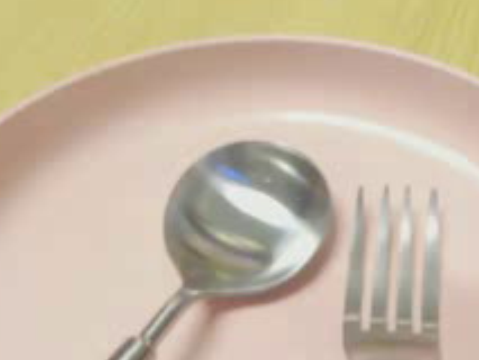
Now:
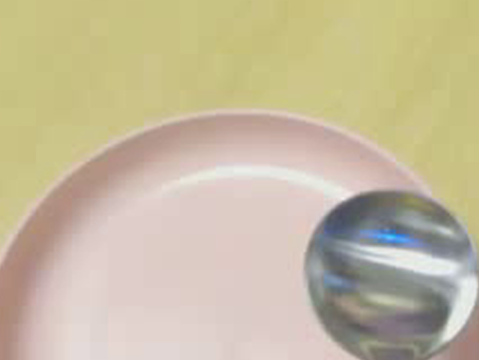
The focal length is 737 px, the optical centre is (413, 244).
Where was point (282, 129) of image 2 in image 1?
[290, 61]
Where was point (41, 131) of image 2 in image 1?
out of view
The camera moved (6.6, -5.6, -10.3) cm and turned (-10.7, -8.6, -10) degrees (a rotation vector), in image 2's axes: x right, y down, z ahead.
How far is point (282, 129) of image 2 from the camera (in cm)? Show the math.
Same point in image 1: (290, 61)
Lens distortion: too large to triangulate
Depth ≈ 31.7 cm
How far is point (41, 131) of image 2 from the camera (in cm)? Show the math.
Same point in image 1: out of view, so can't triangulate
Depth ≈ 34.1 cm
